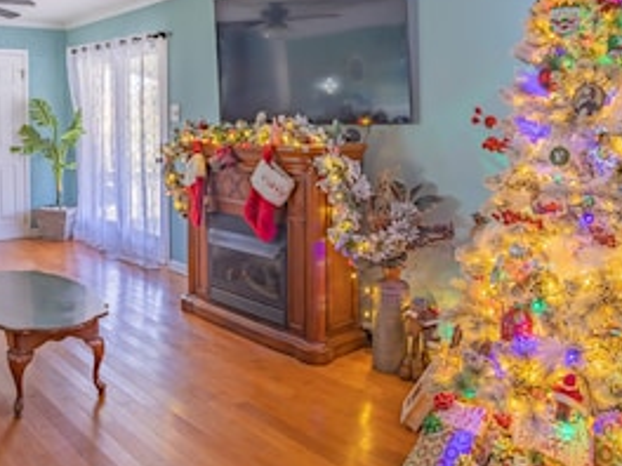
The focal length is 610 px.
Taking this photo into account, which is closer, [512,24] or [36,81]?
[512,24]

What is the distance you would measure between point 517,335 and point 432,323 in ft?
2.29

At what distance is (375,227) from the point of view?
3.22m

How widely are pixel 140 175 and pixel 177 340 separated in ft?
6.78

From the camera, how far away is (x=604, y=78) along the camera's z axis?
1930 mm

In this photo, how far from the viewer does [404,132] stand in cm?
339

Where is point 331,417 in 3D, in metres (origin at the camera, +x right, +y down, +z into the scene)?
(0.05, 0.75, 2.78)

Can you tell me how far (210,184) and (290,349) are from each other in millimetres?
1138

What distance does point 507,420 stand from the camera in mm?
2152

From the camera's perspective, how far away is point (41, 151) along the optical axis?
5896 mm

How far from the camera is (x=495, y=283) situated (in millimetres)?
2161

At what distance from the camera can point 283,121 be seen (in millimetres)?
3455

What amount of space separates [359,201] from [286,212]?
1.39ft

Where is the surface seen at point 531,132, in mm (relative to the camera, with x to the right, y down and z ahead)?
(698, -345, 2100)

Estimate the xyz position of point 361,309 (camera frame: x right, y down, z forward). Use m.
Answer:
(0.25, 0.40, 3.63)

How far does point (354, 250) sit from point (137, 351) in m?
1.29

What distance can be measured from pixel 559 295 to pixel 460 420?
57 centimetres

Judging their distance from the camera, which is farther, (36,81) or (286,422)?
(36,81)

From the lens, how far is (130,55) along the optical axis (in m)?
5.01

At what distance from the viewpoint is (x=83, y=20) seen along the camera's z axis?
570 cm

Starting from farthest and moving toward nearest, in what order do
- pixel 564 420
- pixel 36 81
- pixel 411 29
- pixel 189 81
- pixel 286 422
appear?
pixel 36 81
pixel 189 81
pixel 411 29
pixel 286 422
pixel 564 420

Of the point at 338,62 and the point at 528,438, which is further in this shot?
the point at 338,62

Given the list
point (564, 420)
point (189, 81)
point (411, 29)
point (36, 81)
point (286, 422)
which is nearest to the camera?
point (564, 420)
